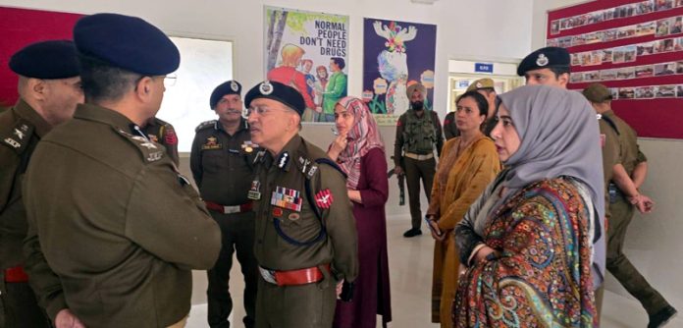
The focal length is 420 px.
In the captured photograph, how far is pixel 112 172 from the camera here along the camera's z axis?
0.98 meters

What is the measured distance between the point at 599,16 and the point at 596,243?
2.97 metres

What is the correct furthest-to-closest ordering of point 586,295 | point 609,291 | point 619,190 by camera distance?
1. point 609,291
2. point 619,190
3. point 586,295

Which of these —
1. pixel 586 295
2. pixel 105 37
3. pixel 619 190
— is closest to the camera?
pixel 105 37

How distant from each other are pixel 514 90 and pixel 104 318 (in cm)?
137

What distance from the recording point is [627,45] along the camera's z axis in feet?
11.0

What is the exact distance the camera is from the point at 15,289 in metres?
1.52

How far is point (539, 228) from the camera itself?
1174mm

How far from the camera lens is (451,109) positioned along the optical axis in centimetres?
757

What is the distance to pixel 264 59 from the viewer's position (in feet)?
15.9

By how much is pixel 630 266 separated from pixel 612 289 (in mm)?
655

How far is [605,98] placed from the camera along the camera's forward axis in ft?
9.90

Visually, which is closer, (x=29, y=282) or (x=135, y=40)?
(x=135, y=40)

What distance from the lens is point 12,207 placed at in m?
1.46

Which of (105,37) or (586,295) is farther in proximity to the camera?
(586,295)

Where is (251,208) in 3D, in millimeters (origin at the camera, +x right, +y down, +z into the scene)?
(-593, 295, 2793)

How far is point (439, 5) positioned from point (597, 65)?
256cm

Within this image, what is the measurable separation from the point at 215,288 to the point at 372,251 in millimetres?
1062

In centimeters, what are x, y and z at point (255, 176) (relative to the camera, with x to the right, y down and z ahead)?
(-40, 6, 198)

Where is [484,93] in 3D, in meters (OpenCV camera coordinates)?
(0.93, -0.46, 2.75)

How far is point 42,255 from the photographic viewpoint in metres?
1.24

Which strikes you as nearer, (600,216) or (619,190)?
(600,216)

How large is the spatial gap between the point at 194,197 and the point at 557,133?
1072 millimetres
